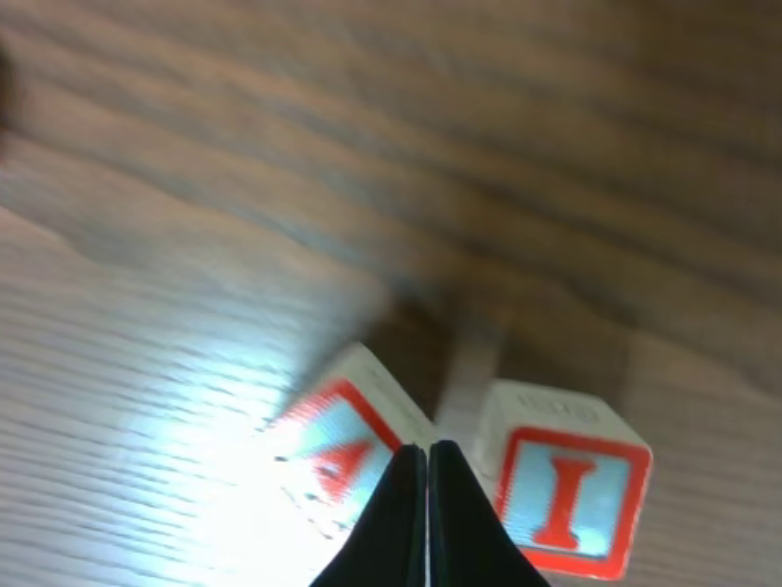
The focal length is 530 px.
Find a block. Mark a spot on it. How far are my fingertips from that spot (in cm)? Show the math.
Where the fingertips would meet: at (419, 485), depth ≈ 9.5 cm
Block: at (354, 418), depth ≈ 11.4 cm
Forward = object depth − fingertip depth = 11.4 − 9.5 = 1.9 cm
Right of the fingertips ≈ -1.4 cm
Down from the fingertips ≈ -0.8 cm
Straight-line distance = √(forward² + right² + down²) = √(1.9² + (-1.4)² + (-0.8)²) = 2.5 cm
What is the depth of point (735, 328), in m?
0.131
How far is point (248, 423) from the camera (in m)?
0.134
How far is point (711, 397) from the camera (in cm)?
13.3
